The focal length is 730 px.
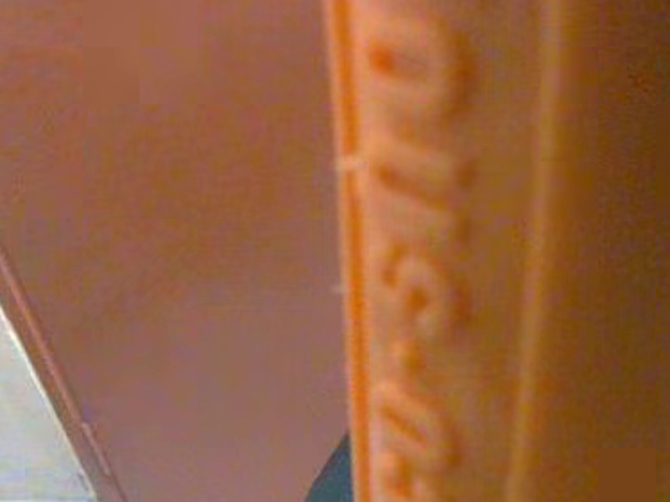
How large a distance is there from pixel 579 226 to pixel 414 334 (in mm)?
18

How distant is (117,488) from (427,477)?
49.60 inches

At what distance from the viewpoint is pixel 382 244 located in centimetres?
6.1

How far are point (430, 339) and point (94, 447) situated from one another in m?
1.217

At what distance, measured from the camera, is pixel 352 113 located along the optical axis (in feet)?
0.198

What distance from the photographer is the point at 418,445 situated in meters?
0.063

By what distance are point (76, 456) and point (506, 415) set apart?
1.248m

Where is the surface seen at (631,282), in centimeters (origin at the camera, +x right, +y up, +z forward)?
(2.0, -0.2, 4.8)

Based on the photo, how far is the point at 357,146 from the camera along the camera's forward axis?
0.060 m

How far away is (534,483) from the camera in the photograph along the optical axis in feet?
0.186

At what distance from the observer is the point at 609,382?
0.051 metres

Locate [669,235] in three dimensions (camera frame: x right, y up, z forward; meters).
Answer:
(0.022, 0.001, 0.046)

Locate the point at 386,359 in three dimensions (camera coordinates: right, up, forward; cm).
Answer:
(0.5, -1.0, 6.4)

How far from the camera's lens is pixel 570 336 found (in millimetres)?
51

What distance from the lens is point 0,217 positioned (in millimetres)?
1016

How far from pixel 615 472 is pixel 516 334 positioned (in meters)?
0.014

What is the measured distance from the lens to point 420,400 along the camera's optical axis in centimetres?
6.2
